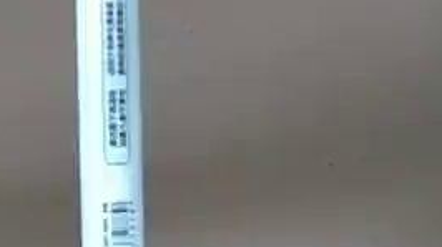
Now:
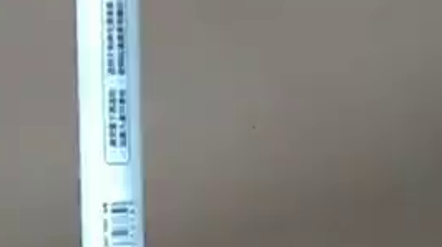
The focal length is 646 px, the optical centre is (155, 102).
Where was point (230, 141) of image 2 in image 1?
[271, 56]
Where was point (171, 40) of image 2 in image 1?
out of view
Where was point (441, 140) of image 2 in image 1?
out of view
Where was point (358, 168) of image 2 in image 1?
[390, 87]
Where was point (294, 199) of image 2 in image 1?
[329, 115]
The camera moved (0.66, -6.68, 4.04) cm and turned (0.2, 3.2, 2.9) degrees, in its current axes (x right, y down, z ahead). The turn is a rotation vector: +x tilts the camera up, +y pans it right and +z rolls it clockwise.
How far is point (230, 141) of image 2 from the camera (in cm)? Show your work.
Match in image 1: (271, 56)
Lens distortion: small
With the camera's turn undone = (271, 56) rotated by (-0.2, -3.2, -2.9) degrees = (232, 54)
Disparity in y = 54 - 141 = -87 px
Pixels from centre = 54 - 102 = -48 px
Depth = (focal length × move down - pixels from centre × move ahead) / disparity = (646 × (-6.68) - (-48) × 4.04) / (-87) = (-4315.28 - (-193.92)) / (-87) = -4121.36 / (-87) = 47.4 cm
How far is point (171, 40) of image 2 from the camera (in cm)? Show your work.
Match in image 1: out of view, so can't triangulate
Depth ≈ 45.7 cm
